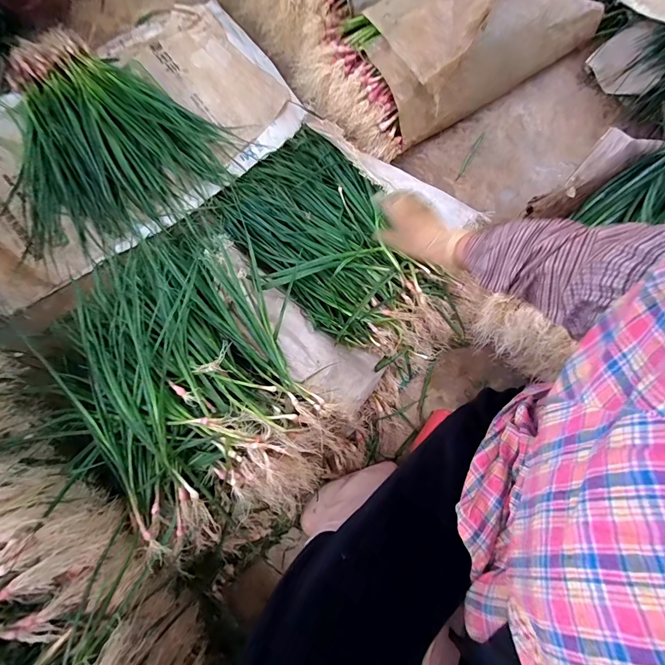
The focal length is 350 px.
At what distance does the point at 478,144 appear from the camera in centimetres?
87.1

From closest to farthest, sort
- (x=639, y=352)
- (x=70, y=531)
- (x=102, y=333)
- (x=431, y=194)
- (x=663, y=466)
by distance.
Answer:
(x=663, y=466) < (x=639, y=352) < (x=70, y=531) < (x=102, y=333) < (x=431, y=194)

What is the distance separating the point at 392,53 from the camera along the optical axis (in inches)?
28.90

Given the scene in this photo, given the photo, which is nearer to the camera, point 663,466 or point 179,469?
point 663,466

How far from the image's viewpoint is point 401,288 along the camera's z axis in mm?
732

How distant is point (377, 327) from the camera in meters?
0.724

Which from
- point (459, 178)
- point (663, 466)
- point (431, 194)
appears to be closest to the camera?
point (663, 466)

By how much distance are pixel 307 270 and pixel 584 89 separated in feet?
2.897

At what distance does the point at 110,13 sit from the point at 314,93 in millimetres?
683

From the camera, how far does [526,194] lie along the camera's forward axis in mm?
845

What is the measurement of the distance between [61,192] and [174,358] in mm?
616

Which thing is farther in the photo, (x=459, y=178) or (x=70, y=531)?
(x=459, y=178)

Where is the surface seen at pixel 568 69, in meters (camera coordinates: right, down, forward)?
(0.614, -0.685, 0.878)

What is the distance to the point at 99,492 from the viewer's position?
2.108ft

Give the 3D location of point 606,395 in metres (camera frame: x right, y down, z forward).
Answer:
(0.186, 0.043, 0.231)

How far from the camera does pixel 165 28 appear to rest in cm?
95.2

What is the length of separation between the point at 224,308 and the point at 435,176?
2.006 feet

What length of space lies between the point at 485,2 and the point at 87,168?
977 millimetres

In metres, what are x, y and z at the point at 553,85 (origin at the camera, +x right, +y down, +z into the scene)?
(0.581, -0.647, 0.887)

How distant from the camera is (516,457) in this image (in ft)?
1.156

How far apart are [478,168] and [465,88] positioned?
0.585ft

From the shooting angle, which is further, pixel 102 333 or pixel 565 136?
pixel 565 136

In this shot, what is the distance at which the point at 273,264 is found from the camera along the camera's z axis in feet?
2.491
